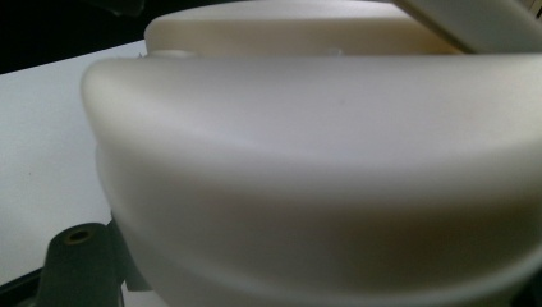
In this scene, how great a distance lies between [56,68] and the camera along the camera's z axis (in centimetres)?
33.6

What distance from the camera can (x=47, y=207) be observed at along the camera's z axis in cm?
16.6

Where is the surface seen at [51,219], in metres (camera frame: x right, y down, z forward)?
(-0.127, 0.038, 0.160)

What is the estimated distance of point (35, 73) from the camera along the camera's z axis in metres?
0.323

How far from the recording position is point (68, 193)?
17.6 centimetres

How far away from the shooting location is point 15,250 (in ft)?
0.474

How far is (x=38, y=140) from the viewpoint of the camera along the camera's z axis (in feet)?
0.717

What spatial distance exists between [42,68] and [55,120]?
14.9 cm

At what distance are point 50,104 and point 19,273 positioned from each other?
0.621ft

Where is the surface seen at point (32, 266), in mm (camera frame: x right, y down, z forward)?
(-119, 56, 138)

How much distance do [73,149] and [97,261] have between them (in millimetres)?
202

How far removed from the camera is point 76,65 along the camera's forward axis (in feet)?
1.129

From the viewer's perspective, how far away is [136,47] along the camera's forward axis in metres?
0.396

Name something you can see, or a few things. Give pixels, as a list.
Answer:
- container [320,159]
